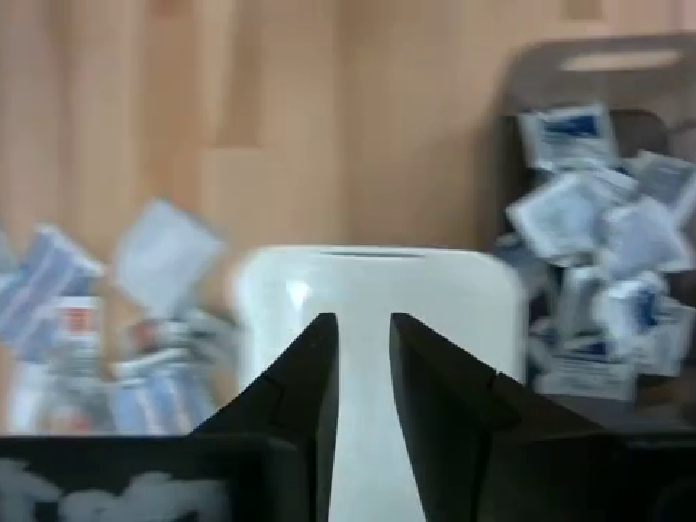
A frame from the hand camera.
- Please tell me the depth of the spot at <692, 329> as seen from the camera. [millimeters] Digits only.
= 294
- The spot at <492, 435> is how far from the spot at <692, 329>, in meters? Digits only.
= 0.302
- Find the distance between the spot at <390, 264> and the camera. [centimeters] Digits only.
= 29.9
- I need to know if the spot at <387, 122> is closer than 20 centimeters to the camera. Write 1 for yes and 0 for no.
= 0
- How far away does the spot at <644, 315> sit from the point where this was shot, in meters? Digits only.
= 0.260
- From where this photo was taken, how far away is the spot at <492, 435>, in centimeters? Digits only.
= 6.1
